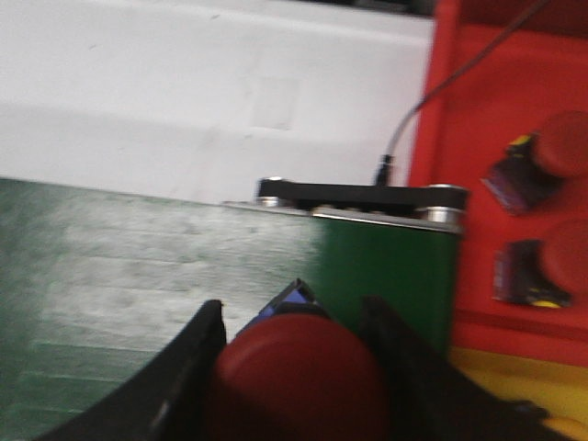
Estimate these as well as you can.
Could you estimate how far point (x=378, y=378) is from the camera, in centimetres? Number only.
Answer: 8.5
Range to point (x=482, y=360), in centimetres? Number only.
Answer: 26.3
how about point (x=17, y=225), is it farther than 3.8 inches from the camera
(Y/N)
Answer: Y
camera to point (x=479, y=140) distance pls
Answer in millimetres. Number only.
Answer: 321
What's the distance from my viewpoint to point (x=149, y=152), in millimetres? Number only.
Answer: 327
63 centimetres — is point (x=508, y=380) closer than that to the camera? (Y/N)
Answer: Y
